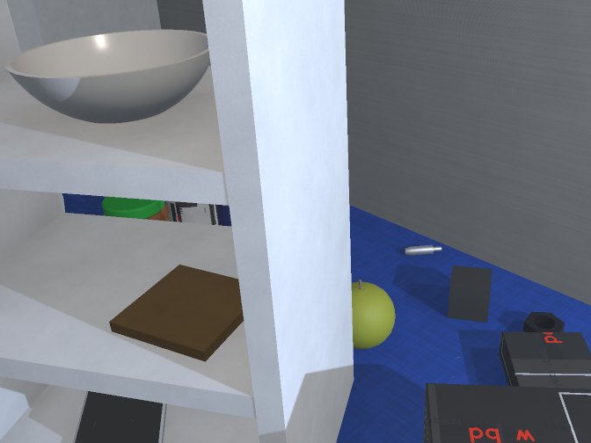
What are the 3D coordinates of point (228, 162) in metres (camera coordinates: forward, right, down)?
(0.268, -0.029, -0.026)

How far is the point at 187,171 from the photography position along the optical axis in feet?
0.91

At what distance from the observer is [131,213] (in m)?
0.67

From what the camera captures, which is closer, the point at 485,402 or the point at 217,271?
the point at 485,402

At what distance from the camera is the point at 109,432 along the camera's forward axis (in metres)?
0.49

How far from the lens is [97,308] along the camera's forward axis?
0.42 m

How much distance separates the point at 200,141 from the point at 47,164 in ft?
0.24

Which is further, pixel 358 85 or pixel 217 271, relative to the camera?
pixel 358 85

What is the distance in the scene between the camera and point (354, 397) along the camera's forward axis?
534 millimetres

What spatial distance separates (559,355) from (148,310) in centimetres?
35.1

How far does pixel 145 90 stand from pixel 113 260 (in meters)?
0.20

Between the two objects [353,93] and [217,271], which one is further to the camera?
[353,93]

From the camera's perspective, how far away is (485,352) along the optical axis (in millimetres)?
573

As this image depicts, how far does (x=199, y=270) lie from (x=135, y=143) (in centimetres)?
14.7

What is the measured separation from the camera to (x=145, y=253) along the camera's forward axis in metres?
0.48

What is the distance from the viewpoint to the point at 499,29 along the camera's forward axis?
0.75 m

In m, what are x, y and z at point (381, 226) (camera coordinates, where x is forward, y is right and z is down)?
(0.801, 0.112, 0.006)
